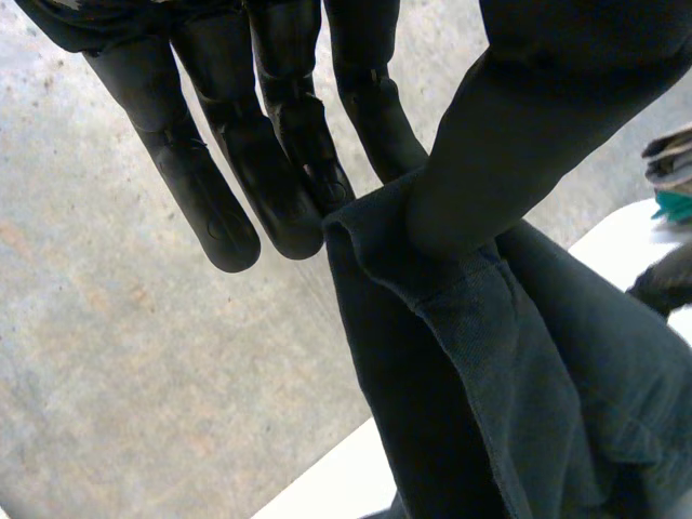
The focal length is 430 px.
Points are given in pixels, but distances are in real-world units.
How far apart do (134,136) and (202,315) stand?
0.321 m

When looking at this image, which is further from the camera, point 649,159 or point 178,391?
point 178,391

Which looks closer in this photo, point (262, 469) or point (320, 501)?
point (320, 501)

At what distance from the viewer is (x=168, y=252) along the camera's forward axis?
2.318 ft

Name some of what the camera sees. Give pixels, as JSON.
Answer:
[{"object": "garment", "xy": [519, 358]}]

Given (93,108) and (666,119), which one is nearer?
(93,108)

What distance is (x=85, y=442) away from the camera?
2.147 ft

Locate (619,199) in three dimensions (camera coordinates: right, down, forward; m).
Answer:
(0.607, -0.142, 0.939)

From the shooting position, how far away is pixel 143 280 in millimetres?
694

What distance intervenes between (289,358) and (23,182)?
1.672ft

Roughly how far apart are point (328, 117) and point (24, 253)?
0.552 metres

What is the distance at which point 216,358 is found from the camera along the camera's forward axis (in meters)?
0.711

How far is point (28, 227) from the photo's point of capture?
0.659m

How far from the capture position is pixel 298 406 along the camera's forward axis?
0.737 metres

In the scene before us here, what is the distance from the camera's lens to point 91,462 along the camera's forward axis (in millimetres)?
654

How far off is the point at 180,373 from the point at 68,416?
0.565ft

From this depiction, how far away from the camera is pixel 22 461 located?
0.632 metres

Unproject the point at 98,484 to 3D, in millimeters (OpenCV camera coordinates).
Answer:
(-386, 345, 654)
